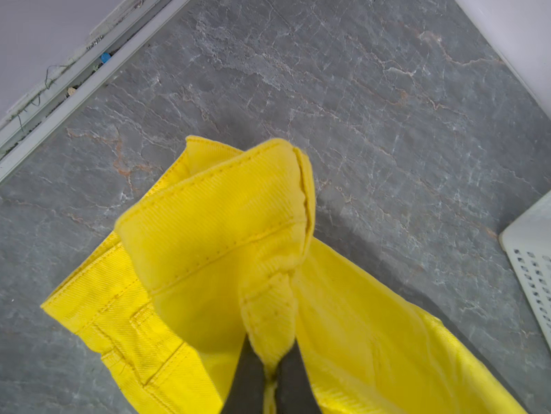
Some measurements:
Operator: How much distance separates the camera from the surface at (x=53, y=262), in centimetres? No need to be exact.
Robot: It's roughly 18 centimetres from the lens.
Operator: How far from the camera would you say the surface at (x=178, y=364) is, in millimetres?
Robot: Around 190 millimetres.
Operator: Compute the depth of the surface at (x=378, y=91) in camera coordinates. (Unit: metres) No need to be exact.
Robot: Estimated at 0.27 metres.
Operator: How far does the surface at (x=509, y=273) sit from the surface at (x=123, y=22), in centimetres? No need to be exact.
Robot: approx 50 centimetres
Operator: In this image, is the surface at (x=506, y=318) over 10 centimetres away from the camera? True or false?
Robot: True
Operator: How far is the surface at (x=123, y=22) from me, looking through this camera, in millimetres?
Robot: Around 200 millimetres.
